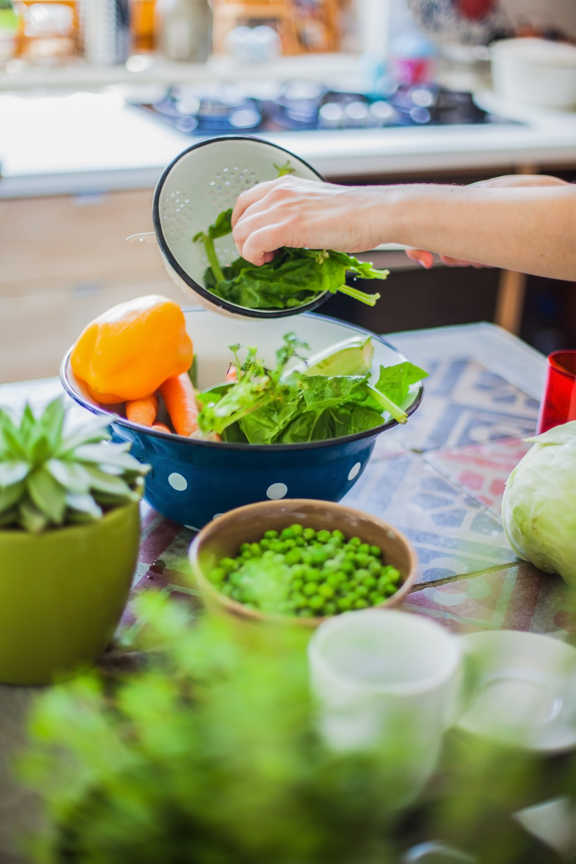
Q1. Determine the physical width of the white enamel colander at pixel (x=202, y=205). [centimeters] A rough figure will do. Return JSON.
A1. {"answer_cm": 14}

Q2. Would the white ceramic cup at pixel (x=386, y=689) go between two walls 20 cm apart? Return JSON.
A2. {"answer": true}

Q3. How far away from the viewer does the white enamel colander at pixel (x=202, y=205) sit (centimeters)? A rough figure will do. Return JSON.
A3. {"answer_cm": 107}

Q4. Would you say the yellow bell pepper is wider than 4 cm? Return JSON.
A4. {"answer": true}

